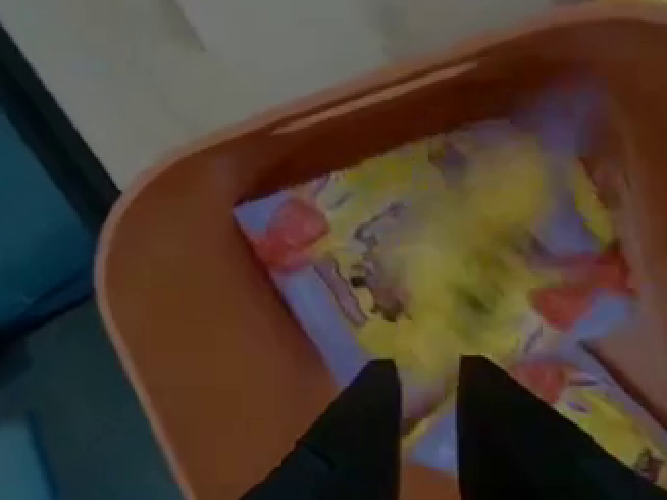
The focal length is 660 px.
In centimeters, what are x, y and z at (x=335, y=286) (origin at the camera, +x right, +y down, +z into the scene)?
(0.1, 1.1, 20.3)

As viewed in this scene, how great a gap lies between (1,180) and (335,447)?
0.481 m

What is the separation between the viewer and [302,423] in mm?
209

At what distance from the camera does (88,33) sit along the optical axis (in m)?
0.219

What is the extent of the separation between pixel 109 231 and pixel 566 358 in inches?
5.31

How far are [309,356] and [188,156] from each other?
98mm

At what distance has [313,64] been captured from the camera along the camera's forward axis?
0.203m

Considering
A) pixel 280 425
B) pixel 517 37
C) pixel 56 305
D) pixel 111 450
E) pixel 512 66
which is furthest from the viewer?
pixel 111 450

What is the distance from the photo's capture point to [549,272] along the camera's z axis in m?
0.191

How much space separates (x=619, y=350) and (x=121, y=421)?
1073 mm

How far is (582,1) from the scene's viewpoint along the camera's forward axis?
0.178 metres

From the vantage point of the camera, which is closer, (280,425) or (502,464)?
(502,464)

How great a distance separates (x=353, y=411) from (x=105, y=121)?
0.581 feet

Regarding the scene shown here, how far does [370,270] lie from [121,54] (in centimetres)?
10.7

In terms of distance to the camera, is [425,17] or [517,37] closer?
[517,37]

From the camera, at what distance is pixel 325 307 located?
205mm

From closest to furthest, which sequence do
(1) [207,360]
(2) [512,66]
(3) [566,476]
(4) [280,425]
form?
(3) [566,476] → (2) [512,66] → (1) [207,360] → (4) [280,425]

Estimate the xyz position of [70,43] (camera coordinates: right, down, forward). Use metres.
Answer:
(-0.086, -0.068, 0.221)

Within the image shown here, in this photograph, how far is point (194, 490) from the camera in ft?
0.524

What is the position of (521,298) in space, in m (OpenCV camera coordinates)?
(0.056, 0.015, 0.194)

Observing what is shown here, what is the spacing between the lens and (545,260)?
0.623ft

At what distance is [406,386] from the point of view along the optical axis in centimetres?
21.0

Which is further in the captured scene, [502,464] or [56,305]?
[56,305]
